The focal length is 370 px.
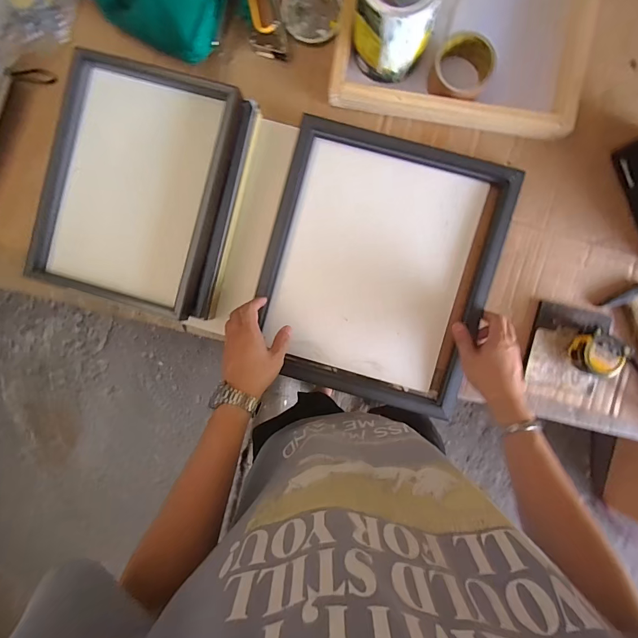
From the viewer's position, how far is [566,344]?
1.866 feet

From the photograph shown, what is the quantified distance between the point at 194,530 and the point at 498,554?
0.944 ft

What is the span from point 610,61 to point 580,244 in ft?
0.935

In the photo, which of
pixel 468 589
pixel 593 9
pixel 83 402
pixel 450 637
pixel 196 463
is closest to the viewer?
pixel 450 637

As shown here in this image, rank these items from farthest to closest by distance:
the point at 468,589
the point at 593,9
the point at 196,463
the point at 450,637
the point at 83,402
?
the point at 83,402 > the point at 593,9 > the point at 196,463 > the point at 468,589 > the point at 450,637

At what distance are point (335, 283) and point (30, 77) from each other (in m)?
0.580

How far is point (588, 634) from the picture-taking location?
0.757 ft

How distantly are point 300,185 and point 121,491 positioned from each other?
4.549ft

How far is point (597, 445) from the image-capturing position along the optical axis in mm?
1316

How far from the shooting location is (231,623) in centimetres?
23.5

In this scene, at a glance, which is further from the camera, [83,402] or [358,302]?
[83,402]

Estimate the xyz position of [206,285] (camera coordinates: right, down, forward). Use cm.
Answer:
(-16.5, -4.9, 54.2)

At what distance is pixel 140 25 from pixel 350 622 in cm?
76.7

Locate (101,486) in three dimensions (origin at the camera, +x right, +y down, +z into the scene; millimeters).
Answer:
(-820, 630, 1391)

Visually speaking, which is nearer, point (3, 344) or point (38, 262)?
point (38, 262)

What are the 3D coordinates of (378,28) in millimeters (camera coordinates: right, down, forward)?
(75, -367, 466)

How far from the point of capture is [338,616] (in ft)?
0.728

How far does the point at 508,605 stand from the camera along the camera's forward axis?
0.256 meters

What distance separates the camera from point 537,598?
10.18 inches

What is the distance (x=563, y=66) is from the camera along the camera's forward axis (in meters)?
0.538

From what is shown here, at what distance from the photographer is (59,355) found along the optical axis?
139.1cm

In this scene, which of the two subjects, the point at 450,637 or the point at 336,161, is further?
the point at 336,161

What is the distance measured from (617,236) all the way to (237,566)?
26.51 inches
